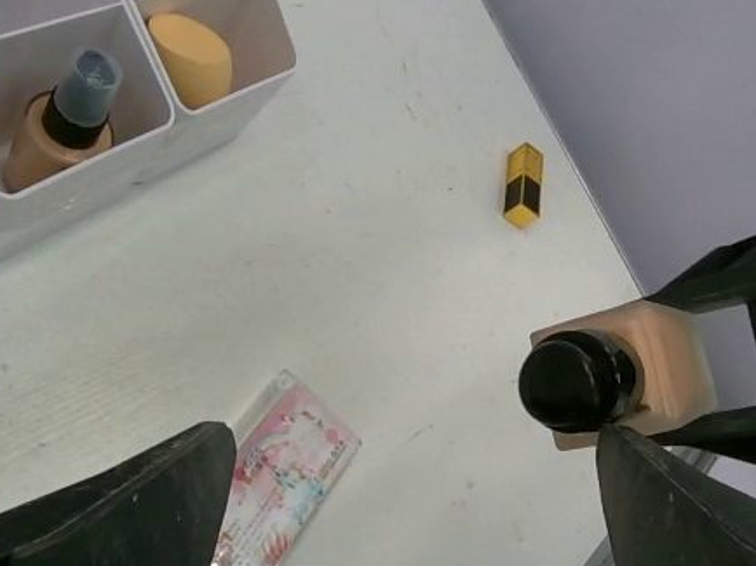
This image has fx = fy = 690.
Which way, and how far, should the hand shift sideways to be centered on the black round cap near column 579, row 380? right by 3.5 centimeters
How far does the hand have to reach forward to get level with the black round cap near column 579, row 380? 0.7 centimeters
